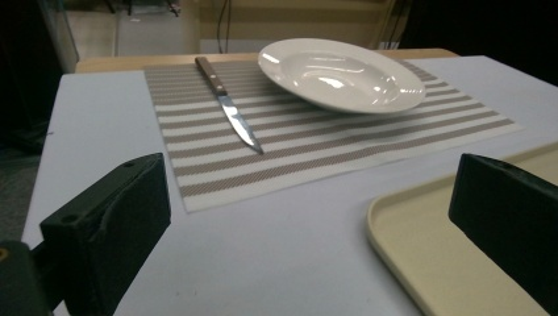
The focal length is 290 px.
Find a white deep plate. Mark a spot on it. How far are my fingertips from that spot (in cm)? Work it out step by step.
Where the fingertips would meet: pixel (304, 163), depth ≈ 11.2 cm
White deep plate: pixel (333, 73), depth ≈ 41.7 cm
Forward = object depth - fingertip depth = 41.7 - 11.2 = 30.5 cm
Right of the fingertips ≈ 7.0 cm
Down from the fingertips ≈ -12.6 cm
Straight-line distance = √(forward² + right² + down²) = √(30.5² + 7.0² + (-12.6)²) = 33.7 cm
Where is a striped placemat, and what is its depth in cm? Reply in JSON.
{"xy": [323, 142], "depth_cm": 29.3}
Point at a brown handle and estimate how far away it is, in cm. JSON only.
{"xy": [202, 62], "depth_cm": 38.2}
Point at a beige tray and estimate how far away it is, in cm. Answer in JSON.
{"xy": [456, 283], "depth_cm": 19.0}
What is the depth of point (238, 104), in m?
0.330
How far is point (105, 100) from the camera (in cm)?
29.9
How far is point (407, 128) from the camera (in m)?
0.341
